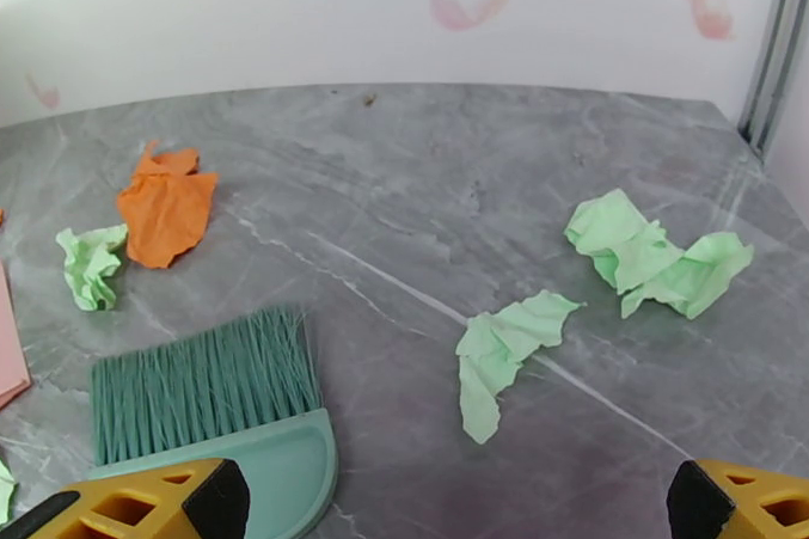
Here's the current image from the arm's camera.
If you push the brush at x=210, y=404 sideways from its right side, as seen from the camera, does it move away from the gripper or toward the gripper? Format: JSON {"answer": "away from the gripper"}
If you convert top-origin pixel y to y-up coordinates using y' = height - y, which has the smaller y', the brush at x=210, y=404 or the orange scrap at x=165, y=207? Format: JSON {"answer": "the brush"}
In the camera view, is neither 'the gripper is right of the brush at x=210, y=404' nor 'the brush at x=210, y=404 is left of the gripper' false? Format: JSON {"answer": "yes"}
